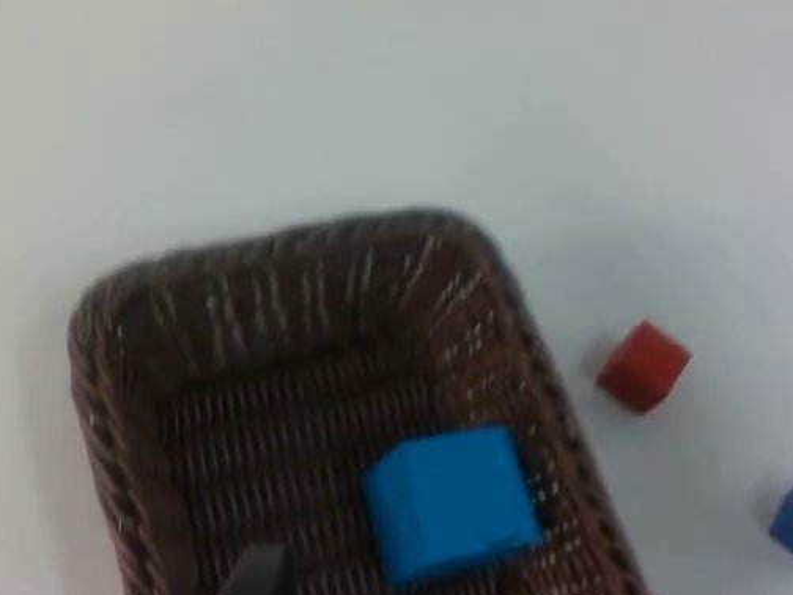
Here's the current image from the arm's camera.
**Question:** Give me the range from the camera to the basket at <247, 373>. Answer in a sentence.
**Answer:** Seen from the camera, the basket at <247, 373> lies at a depth of 0.449 m.

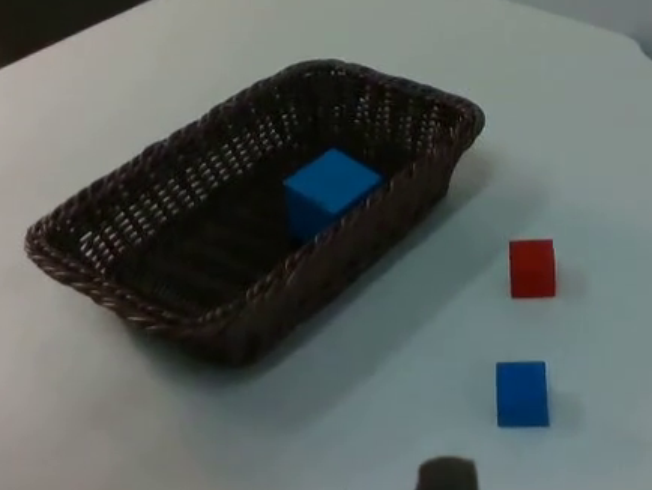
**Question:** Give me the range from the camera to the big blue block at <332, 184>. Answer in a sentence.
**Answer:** Seen from the camera, the big blue block at <332, 184> lies at a depth of 0.615 m.

